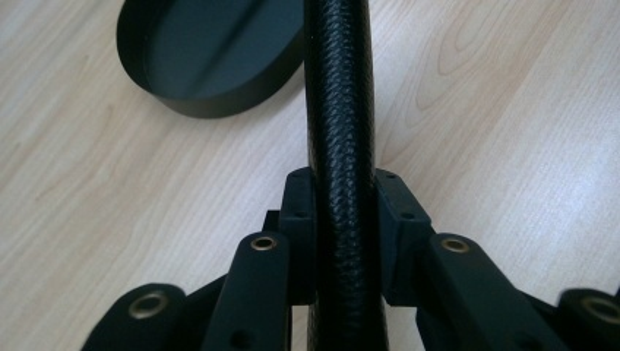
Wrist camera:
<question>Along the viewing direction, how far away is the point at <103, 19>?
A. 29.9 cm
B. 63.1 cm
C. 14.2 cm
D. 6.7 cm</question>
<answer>A. 29.9 cm</answer>
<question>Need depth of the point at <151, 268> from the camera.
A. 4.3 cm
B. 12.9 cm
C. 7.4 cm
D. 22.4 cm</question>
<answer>D. 22.4 cm</answer>
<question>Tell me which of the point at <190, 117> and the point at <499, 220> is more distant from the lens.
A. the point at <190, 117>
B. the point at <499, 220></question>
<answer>A. the point at <190, 117></answer>
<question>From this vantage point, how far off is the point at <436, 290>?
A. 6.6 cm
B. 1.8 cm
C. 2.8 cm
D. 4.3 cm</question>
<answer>A. 6.6 cm</answer>
